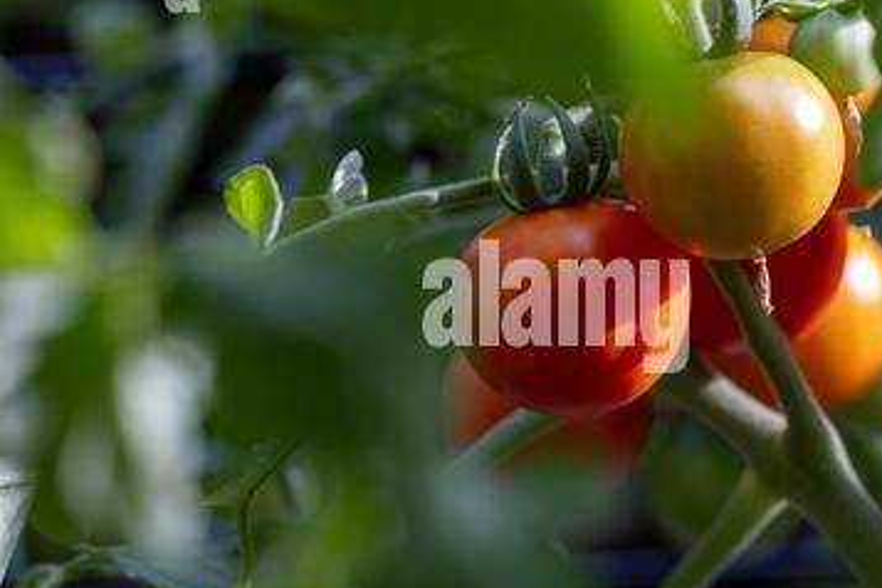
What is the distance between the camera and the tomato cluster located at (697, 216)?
39.8 cm

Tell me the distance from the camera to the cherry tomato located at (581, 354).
42.1 cm

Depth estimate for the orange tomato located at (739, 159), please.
39.9 cm

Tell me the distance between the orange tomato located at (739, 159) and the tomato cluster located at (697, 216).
0.9 cm

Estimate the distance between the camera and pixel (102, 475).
25.5 cm

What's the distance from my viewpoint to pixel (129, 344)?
25.9 cm

